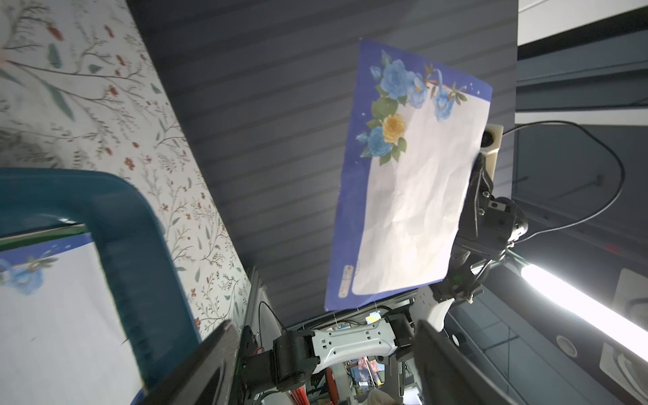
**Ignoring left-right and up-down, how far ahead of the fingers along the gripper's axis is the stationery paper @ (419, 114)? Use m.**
0.105

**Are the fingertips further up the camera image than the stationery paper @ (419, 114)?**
no

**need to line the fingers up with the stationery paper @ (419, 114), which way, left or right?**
right

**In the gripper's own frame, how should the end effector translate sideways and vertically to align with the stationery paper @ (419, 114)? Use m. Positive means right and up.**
[0.067, 0.067]

